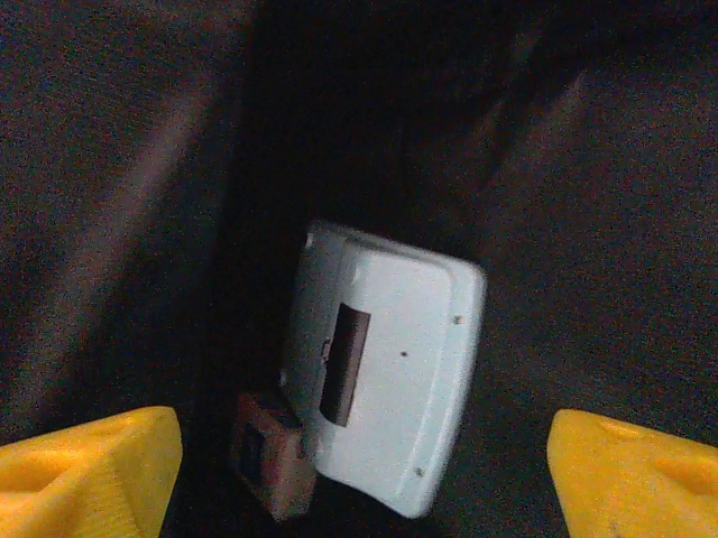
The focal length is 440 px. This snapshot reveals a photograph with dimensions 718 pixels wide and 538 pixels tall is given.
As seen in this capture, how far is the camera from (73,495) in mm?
62

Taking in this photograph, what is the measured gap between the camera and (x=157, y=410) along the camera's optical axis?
0.09 m

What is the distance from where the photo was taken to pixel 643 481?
6.4 cm

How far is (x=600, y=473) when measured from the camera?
0.245 ft

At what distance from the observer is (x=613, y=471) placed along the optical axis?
0.07m

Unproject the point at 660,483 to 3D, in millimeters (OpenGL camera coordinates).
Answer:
(43, -31, -63)

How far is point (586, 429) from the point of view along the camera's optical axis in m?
0.08

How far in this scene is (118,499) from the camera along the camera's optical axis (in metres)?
0.07

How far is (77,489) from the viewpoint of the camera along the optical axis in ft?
0.21

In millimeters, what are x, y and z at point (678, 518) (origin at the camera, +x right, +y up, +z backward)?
(41, -33, -57)
